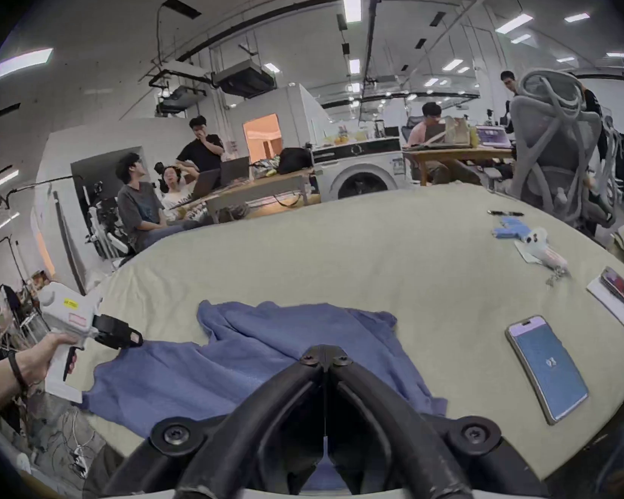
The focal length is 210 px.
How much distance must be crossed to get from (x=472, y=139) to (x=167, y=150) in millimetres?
5981

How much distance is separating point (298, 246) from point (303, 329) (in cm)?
33.5

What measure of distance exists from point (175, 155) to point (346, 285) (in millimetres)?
6034

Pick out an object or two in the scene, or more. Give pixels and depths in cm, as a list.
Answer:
- blue shirt [274, 354]: 26.0 cm

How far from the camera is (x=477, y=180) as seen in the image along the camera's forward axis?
1.58 metres

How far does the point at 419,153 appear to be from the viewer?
3.690 ft

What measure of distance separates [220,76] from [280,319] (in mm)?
5993

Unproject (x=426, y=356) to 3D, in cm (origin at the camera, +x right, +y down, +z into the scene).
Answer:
(13.5, 12.8, 21.2)

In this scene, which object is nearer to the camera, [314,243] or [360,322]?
[360,322]

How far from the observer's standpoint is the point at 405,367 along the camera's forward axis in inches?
7.76

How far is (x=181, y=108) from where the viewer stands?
4.51 metres

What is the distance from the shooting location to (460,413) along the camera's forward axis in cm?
13.6

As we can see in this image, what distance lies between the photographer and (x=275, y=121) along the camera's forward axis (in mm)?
5571

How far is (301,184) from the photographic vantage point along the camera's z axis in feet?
4.51

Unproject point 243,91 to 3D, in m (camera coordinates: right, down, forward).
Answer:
(-1.900, -4.244, 4.591)

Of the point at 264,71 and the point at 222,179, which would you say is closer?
the point at 222,179

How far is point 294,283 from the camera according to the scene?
430mm

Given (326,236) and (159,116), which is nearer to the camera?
(326,236)
